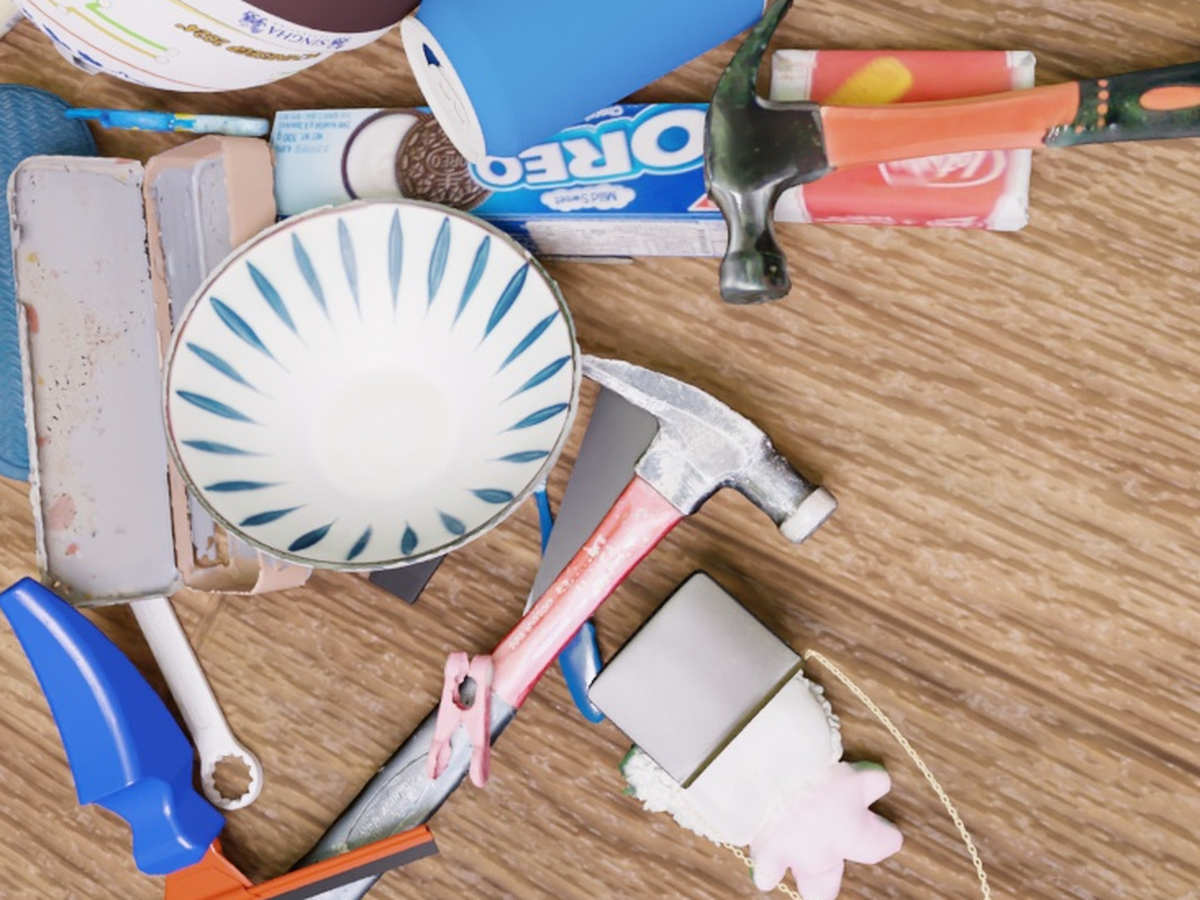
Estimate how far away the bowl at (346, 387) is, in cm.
65.7
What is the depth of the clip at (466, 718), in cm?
65.4
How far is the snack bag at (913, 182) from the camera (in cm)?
67.0
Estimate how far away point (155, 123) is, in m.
0.74
